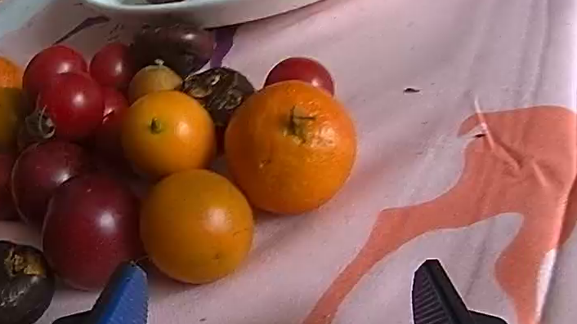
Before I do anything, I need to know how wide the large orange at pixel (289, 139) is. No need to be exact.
Side to side, the width of the large orange at pixel (289, 139) is about 0.04 m.
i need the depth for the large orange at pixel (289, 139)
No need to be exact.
The large orange at pixel (289, 139) appears at a camera distance of 0.16 m.
